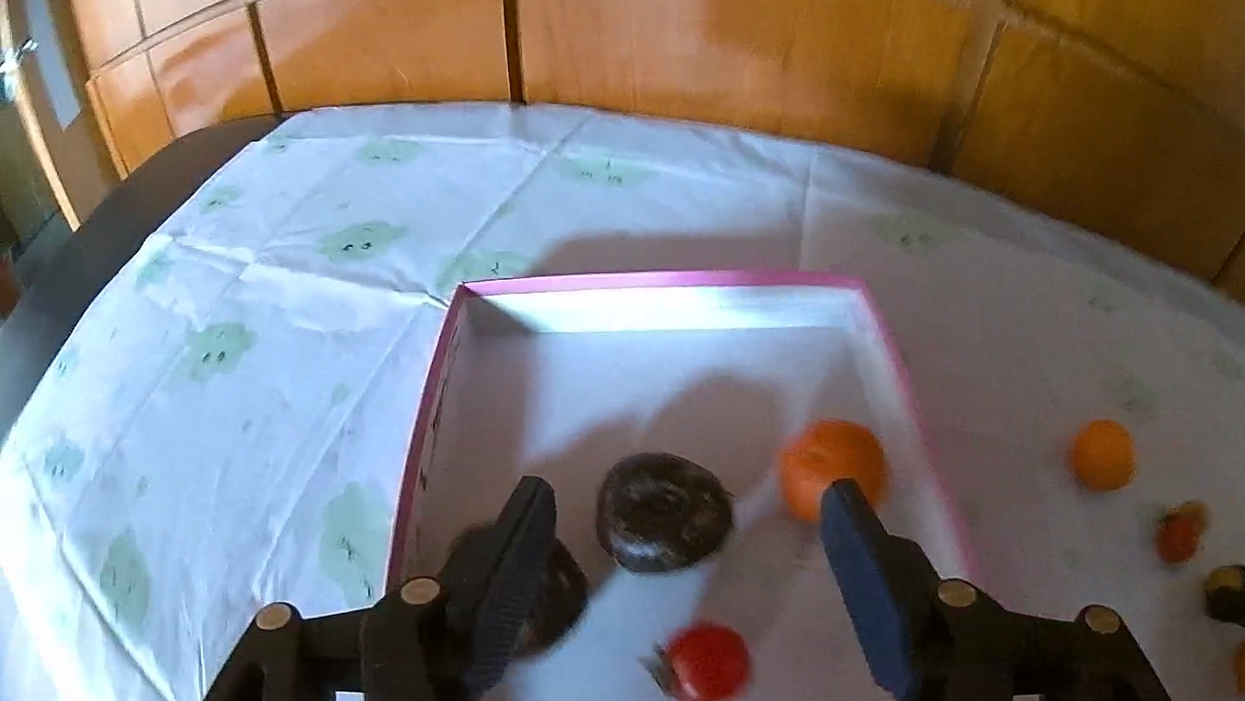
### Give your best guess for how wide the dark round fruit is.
4.5 cm

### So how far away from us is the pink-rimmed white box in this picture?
23.1 cm

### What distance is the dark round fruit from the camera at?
16.1 cm

